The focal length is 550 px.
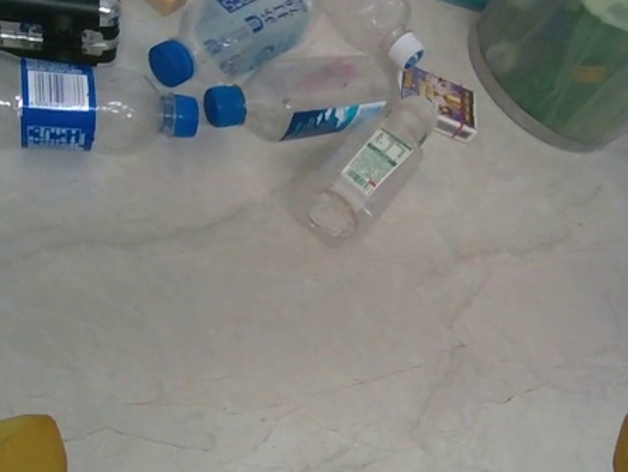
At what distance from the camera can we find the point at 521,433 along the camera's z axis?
0.41m

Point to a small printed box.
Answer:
(441, 100)

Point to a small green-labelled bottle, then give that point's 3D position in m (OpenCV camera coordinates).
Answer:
(363, 171), at (0.036, -0.046, 0.394)

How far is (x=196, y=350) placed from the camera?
0.35 meters

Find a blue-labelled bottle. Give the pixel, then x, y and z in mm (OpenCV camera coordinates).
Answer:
[47,104], at (-161, -79, 337)

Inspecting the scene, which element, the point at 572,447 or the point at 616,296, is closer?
the point at 572,447

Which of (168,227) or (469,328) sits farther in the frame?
(469,328)

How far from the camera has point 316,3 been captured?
56.1 cm

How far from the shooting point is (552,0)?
506 millimetres

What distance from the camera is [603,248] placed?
551 mm

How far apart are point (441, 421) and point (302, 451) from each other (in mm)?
108

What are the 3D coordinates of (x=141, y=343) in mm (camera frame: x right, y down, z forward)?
(-106, 66, 344)

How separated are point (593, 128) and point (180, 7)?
0.43 m

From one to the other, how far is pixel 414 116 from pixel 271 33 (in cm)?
13.6

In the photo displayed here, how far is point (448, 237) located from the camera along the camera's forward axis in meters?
0.48

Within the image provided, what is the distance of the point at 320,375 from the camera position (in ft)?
1.24

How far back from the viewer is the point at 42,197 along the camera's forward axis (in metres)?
0.36

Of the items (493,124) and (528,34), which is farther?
(493,124)

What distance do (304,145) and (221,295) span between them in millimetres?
157

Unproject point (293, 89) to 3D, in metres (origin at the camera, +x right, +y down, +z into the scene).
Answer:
(-0.015, -0.111, 0.419)
